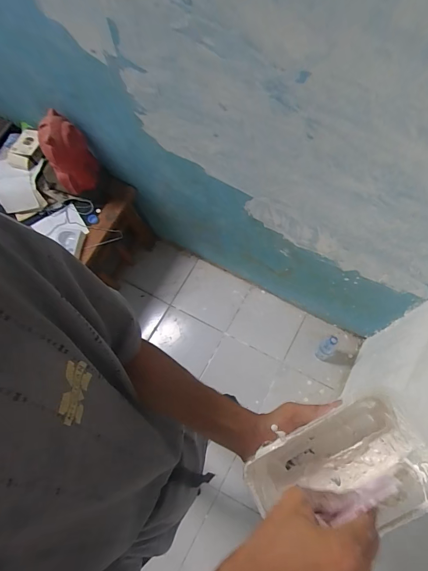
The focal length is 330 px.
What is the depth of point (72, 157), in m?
0.989
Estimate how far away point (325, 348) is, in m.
1.319
